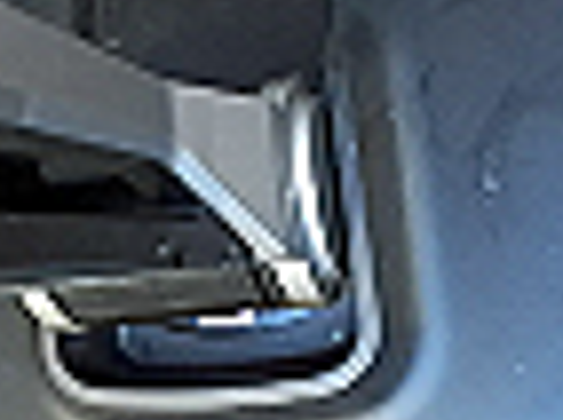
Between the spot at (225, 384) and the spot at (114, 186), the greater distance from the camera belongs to the spot at (225, 384).
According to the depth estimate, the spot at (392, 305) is 39.7 cm from the camera.
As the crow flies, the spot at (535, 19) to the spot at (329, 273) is 18.4 cm.
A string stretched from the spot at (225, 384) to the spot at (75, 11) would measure 29.5 cm.
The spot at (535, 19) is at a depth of 40.2 cm.
